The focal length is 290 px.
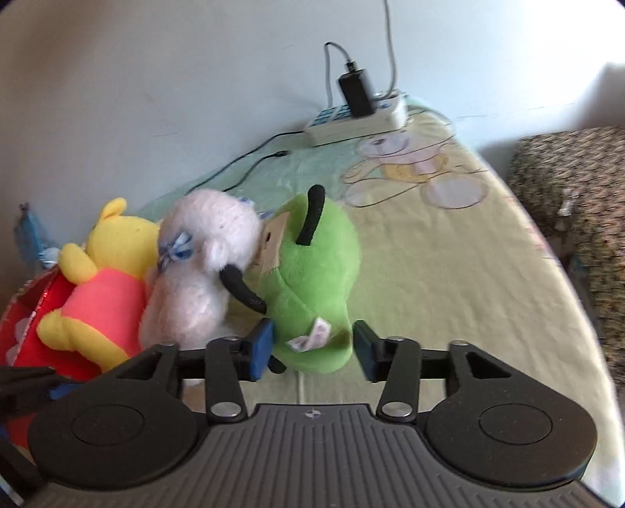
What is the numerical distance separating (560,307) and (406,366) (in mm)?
151

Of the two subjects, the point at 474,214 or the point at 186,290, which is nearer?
the point at 186,290

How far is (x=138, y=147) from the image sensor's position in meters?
0.558

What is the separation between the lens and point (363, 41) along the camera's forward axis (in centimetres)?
41.9

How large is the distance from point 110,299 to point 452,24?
64.9 cm

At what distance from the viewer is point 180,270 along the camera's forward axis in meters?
0.164

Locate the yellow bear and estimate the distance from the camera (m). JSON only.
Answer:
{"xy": [106, 274], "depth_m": 0.200}

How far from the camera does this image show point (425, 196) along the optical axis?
0.268m

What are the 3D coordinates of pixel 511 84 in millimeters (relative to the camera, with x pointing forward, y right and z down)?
(429, 412, -354)

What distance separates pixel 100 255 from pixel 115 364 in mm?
96

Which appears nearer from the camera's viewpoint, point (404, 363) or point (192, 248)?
point (404, 363)

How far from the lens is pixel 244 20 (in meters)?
0.391

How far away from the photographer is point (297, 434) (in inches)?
1.93

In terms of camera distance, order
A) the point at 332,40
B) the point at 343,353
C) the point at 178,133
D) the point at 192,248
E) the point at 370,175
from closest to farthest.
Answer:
the point at 343,353
the point at 192,248
the point at 370,175
the point at 332,40
the point at 178,133

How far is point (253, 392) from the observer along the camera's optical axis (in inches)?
7.62

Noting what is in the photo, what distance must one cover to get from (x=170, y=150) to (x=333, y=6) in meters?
0.455

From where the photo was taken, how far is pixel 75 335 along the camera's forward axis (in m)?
0.149

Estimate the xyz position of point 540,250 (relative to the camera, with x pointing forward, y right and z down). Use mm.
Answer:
(175, 174, -2)

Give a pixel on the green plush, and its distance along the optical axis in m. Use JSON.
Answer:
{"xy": [313, 266], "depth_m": 0.149}

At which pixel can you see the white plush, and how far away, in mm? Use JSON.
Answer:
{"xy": [203, 274], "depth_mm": 161}
